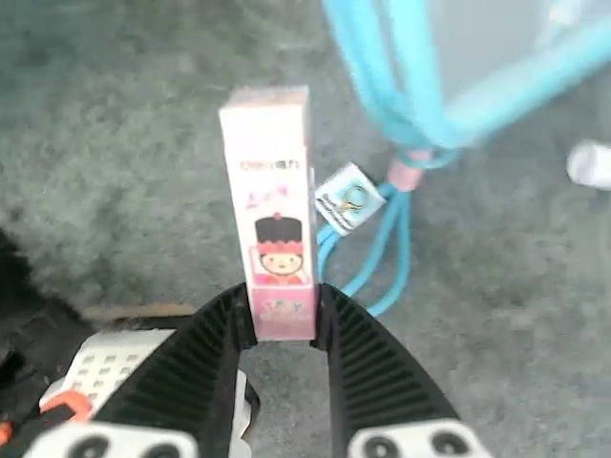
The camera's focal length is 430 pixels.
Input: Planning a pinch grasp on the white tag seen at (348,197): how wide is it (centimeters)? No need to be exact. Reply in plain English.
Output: 3cm or so.
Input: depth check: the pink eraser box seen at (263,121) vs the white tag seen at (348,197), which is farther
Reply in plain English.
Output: The white tag sits farther back.
